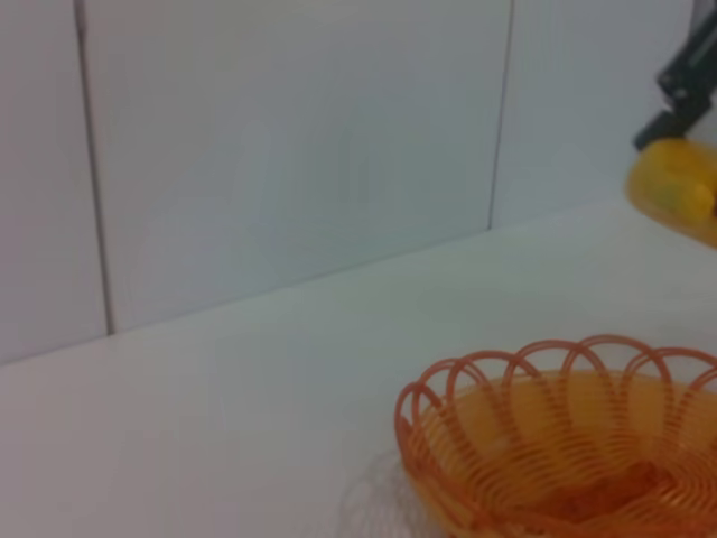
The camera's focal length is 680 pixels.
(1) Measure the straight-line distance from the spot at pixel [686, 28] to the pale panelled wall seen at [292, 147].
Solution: I'd say 62.9 centimetres.
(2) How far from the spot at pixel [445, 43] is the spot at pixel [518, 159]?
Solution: Straight line: 17.2 centimetres.
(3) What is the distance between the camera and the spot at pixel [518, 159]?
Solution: It's roughly 69.7 centimetres from the lens.
